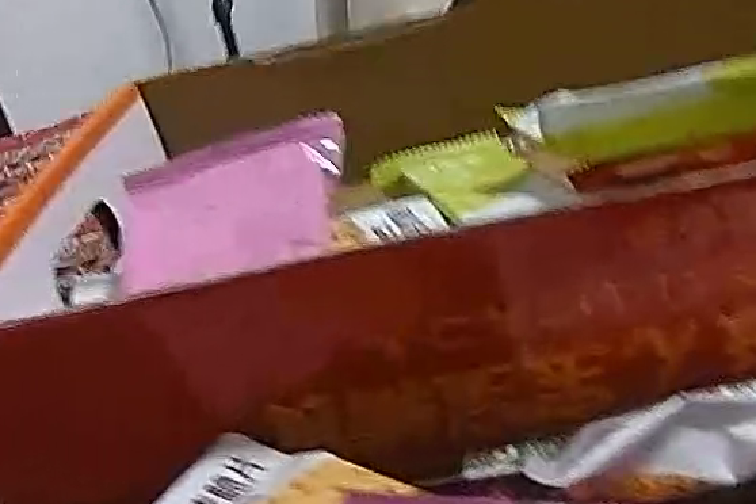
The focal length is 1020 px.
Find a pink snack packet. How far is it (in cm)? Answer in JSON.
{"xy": [235, 205], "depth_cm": 30.0}
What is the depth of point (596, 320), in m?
0.24
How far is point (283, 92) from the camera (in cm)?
43.5
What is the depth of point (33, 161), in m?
0.63
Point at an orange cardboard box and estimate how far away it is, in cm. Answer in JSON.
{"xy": [430, 351], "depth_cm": 23.9}
